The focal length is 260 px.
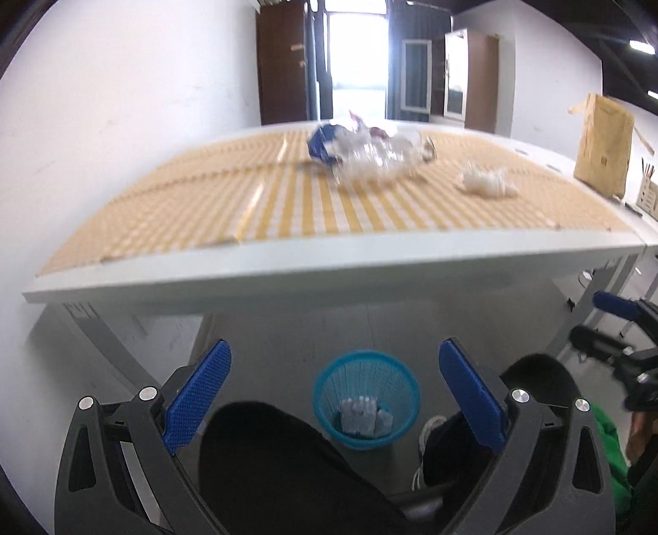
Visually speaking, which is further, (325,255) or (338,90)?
(338,90)

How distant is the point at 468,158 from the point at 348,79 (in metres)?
3.383

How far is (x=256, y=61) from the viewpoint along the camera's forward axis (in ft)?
5.855

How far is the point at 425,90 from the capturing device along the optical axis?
257.7 centimetres

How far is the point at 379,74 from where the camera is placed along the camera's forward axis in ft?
9.362

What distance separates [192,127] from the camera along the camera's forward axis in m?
0.885

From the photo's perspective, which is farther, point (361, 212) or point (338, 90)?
point (338, 90)

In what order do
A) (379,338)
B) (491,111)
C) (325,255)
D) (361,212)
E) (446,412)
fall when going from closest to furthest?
(325,255)
(361,212)
(446,412)
(379,338)
(491,111)

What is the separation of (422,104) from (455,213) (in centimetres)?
337.8

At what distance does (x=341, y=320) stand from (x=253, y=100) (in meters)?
1.971

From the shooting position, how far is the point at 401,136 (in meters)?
0.362

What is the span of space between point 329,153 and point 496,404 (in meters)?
0.361

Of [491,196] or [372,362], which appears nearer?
[491,196]

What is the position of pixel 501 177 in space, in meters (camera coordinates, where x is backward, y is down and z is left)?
(-0.303, -0.133, -0.253)

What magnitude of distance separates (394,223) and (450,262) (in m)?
0.068

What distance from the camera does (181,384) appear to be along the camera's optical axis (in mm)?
73

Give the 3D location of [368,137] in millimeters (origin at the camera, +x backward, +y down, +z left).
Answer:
(-338, -188, -56)

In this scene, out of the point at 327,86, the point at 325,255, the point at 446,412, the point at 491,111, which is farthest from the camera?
the point at 327,86

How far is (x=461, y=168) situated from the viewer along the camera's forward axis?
1.384 feet

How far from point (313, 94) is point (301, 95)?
39.10 inches

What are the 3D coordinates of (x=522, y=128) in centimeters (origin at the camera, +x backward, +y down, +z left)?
(-173.8, -139.0, -190.5)

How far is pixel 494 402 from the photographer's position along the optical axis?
62 mm

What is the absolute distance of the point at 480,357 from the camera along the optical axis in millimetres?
866
